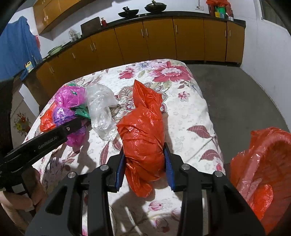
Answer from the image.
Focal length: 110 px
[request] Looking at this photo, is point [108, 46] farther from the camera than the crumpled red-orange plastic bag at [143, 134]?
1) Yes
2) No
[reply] 1
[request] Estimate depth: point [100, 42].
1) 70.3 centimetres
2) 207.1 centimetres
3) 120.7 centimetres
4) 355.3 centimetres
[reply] 3
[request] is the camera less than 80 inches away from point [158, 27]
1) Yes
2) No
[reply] 1
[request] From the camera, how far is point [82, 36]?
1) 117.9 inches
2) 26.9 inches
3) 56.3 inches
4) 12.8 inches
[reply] 3
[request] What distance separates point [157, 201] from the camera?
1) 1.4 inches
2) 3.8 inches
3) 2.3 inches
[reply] 2
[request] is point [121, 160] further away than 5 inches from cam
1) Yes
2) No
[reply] 2
